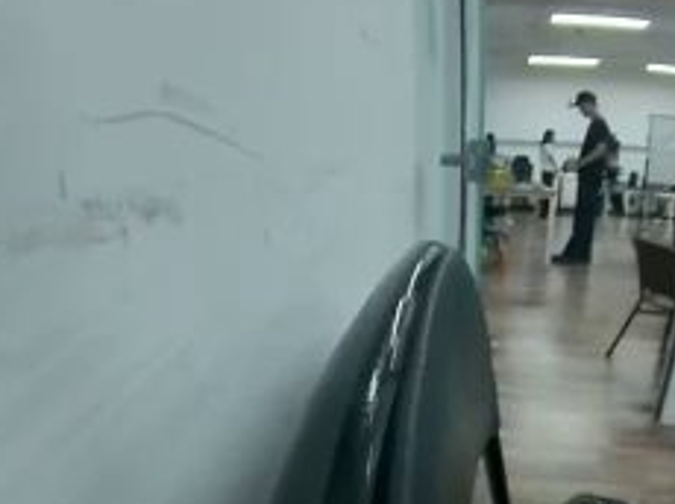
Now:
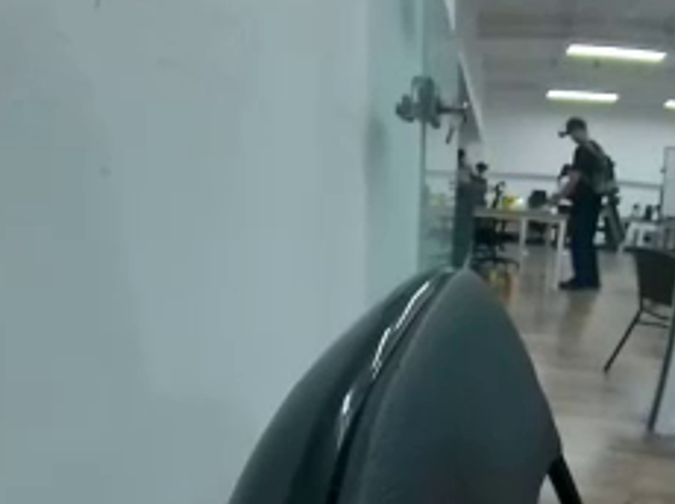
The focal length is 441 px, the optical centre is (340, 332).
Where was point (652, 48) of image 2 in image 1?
[637, 15]
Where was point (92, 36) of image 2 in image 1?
[268, 288]
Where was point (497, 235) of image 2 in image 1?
[490, 212]
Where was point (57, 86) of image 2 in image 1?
[252, 371]
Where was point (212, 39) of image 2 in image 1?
[336, 201]
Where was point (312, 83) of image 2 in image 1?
[386, 176]
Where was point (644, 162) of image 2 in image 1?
[627, 127]
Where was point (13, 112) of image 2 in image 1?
[229, 433]
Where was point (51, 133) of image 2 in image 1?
[255, 422]
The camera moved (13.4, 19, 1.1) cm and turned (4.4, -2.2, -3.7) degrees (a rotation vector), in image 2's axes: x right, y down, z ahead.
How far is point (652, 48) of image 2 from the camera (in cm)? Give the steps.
Same point in image 1: (637, 15)
Lens distortion: too large to triangulate
Depth by eye ≈ 389.4 cm
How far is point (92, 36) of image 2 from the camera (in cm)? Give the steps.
Same point in image 1: (268, 288)
Lens distortion: too large to triangulate
Depth by eye ≈ 24.0 cm
